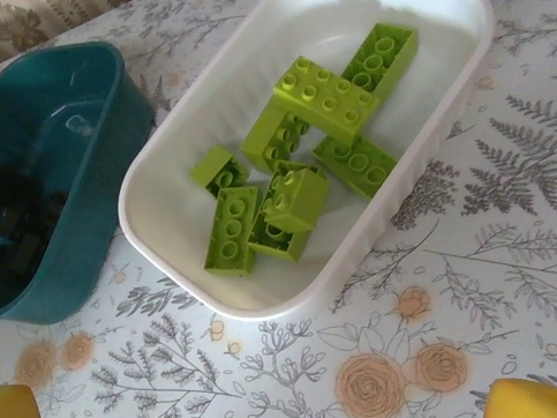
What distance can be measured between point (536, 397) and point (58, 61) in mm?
448

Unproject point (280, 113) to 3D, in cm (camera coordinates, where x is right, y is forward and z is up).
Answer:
(0.1, 32.1, 6.6)

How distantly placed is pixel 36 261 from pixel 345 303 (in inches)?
9.65

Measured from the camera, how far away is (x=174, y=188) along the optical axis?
0.332m

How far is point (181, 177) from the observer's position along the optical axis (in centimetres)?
33.4

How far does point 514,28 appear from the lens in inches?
12.97

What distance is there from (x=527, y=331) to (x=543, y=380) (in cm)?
2.5

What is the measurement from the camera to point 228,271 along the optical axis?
0.992 ft

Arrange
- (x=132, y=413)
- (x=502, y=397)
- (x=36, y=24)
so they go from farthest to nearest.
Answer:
(x=36, y=24)
(x=132, y=413)
(x=502, y=397)

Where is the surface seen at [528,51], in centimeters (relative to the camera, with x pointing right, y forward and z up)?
(17.0, 31.8, 10.6)

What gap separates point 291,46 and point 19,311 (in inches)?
11.04

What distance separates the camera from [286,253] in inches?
11.46

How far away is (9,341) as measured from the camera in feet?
1.179

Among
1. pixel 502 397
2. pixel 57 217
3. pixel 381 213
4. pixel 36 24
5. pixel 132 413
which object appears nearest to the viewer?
pixel 502 397

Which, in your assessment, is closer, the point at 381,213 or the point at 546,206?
the point at 381,213

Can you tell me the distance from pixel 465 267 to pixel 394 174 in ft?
0.261

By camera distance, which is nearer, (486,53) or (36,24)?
(486,53)

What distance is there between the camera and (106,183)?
1.135ft

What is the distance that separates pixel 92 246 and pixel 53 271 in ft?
0.138

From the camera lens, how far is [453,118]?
11.31 inches

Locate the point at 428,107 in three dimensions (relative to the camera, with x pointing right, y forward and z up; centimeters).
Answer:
(10.3, 32.0, 6.9)

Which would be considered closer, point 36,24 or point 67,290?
point 67,290

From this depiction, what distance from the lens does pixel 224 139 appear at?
1.157ft
